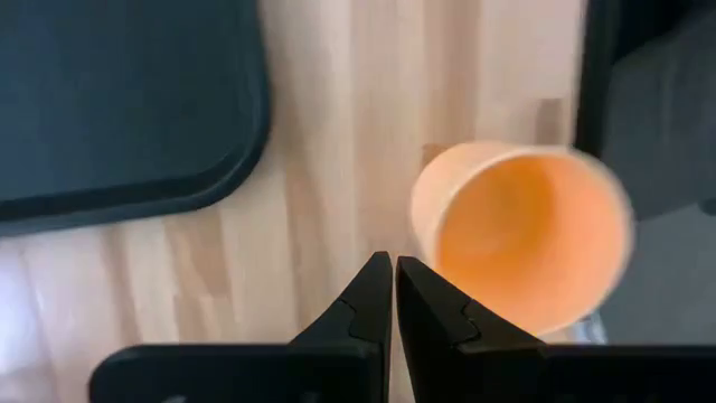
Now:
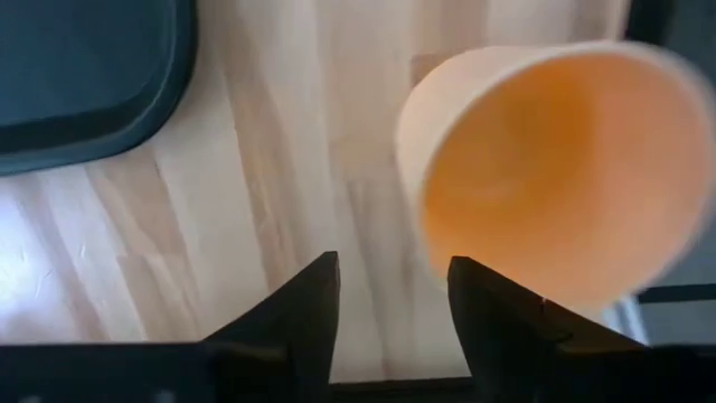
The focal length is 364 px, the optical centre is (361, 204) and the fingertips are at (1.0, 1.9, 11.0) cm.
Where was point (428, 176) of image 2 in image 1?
[438, 234]
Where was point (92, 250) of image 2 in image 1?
[152, 289]
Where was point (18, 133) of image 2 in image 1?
[118, 192]
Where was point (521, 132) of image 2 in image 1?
[505, 205]
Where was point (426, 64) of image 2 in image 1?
[433, 151]
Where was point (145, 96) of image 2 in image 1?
[225, 166]
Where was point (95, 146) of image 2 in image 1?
[179, 202]
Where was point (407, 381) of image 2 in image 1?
out of view
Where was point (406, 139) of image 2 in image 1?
[418, 206]
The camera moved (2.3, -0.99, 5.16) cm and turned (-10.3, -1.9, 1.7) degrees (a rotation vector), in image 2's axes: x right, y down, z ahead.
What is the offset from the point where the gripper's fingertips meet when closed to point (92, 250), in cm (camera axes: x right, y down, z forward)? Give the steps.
Match in image 1: (152, 289)
Lens distortion: small
Corrected for the turn = (152, 289) rotated by (10.3, 1.9, -1.7) degrees = (174, 227)
Shift in x = 174 - 92 = 82 px
Pixels from centre = 174 - 361 = -187 px
Depth = (focal length * move right - pixels from centre * move ahead) / shift = (364 * 2.3 - (-187) * 5.16) / 82 = (837.2 - (-964.92)) / 82 = 1802.12 / 82 = 22.0 cm
Right of the camera ~ -16.5 cm
Down from the camera ~ 2.8 cm
Offset = (right, down, depth) - fingertips = (-16.5, 2.8, 22.0) - (1.0, 1.9, 11.0) = (-17.5, 0.9, 11.0) cm
Between the fingers? no
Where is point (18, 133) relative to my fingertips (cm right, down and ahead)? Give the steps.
Match in image 1: (118, 192)
Lens distortion: small
Corrected for the turn = (118, 192) rotated by (10.3, 1.9, -1.7) degrees = (129, 133)
Shift in x = 129 - 18 = 111 px
Pixels from centre = 129 - 361 = -232 px
Depth = (focal length * move right - pixels from centre * move ahead) / shift = (364 * 2.3 - (-232) * 5.16) / 111 = (837.2 - (-1197.12)) / 111 = 2034.32 / 111 = 18.3 cm
Right of the camera ~ -17.5 cm
Down from the camera ~ -3.6 cm
Offset = (right, down, depth) - fingertips = (-17.5, -3.6, 18.3) - (1.0, 1.9, 11.0) = (-18.5, -5.5, 7.3) cm
Between the fingers? no
